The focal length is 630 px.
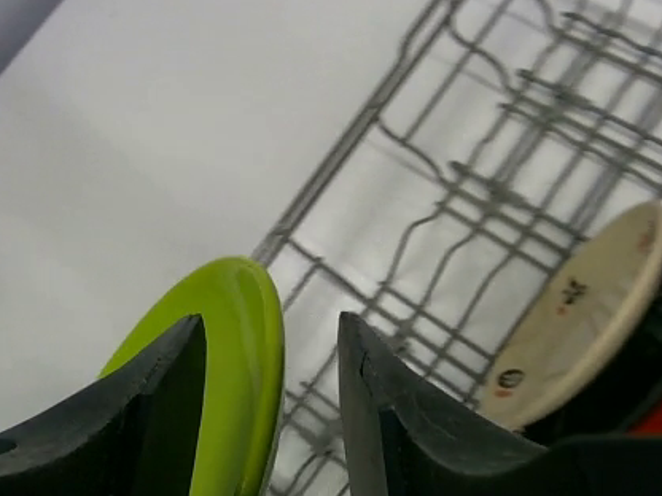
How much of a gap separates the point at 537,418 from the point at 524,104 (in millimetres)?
245

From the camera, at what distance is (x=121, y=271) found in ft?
1.59

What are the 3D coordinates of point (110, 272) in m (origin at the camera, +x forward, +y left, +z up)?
(0.486, 0.174, -0.019)

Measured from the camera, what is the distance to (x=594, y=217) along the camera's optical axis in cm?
42.6

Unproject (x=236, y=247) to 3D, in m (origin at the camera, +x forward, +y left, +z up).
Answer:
(0.472, 0.072, 0.001)

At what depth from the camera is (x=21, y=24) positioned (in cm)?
57.2

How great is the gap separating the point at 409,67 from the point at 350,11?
118 mm

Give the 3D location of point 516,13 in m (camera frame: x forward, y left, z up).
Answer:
(0.476, -0.138, 0.176)

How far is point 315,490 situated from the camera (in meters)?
0.41

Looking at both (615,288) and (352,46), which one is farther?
(352,46)

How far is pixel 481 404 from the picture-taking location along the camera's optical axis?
1.261 ft

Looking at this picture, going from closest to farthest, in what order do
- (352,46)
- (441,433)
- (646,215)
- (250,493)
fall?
(441,433), (250,493), (646,215), (352,46)

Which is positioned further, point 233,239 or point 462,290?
point 233,239

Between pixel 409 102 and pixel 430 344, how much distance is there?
18.1 centimetres

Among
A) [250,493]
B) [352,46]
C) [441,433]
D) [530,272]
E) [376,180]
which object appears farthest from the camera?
[352,46]

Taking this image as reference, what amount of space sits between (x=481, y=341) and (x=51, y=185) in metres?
0.37

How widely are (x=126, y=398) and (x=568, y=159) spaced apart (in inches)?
15.99

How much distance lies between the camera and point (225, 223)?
0.48 meters

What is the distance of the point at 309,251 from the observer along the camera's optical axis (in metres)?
0.46

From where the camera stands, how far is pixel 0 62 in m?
0.57

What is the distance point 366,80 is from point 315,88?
0.04 m

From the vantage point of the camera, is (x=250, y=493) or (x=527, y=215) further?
(x=527, y=215)

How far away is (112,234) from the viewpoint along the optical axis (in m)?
0.49
